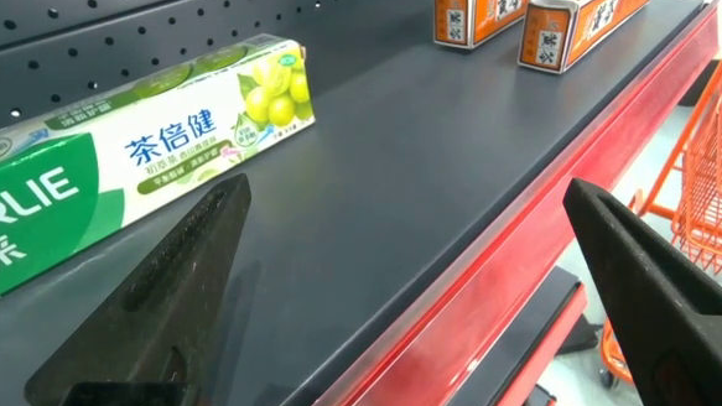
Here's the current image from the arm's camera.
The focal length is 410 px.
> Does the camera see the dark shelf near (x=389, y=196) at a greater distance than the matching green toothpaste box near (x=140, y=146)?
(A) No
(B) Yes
B
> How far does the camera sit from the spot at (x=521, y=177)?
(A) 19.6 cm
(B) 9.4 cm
A
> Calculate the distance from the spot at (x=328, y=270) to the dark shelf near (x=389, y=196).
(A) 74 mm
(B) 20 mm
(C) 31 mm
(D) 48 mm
D
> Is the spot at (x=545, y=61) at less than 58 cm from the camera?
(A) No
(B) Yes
B
